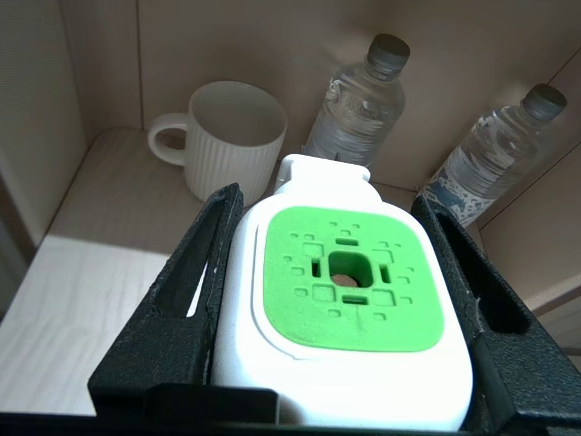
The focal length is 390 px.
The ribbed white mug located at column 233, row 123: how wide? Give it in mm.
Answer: roughly 116 millimetres
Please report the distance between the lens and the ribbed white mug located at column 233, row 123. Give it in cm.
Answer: roughly 38.5 centimetres
